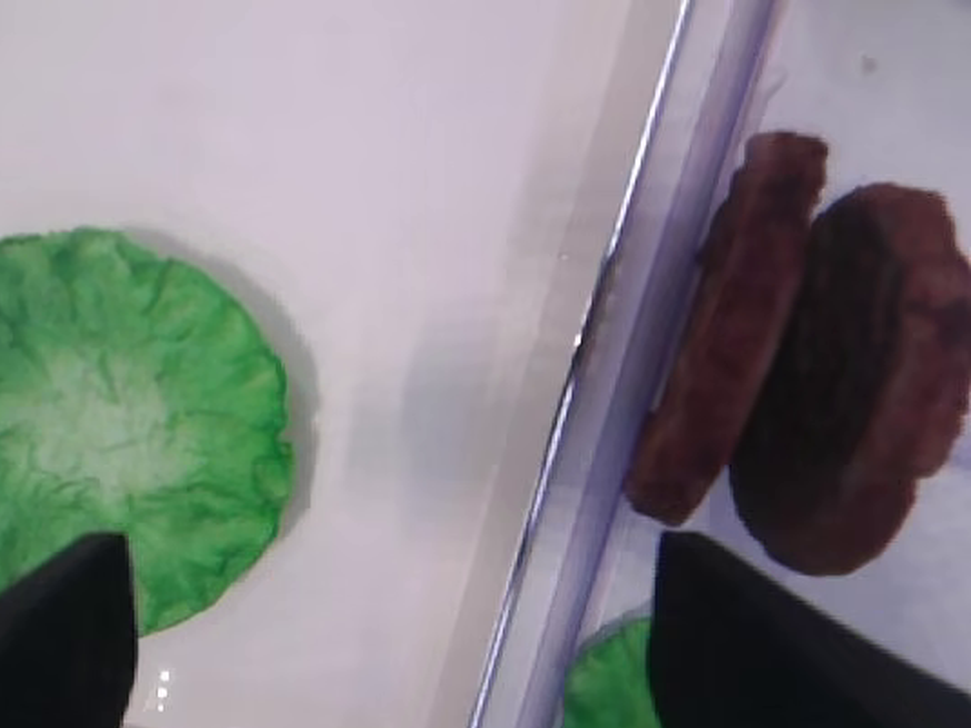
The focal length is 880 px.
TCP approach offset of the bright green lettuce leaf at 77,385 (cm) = 13.7
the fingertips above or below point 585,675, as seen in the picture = above
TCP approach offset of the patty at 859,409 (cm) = 5.7
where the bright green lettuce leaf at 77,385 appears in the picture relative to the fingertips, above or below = above
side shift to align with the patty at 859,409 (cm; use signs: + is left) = -9.2
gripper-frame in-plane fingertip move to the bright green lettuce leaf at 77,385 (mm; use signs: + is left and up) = (+91, -20)
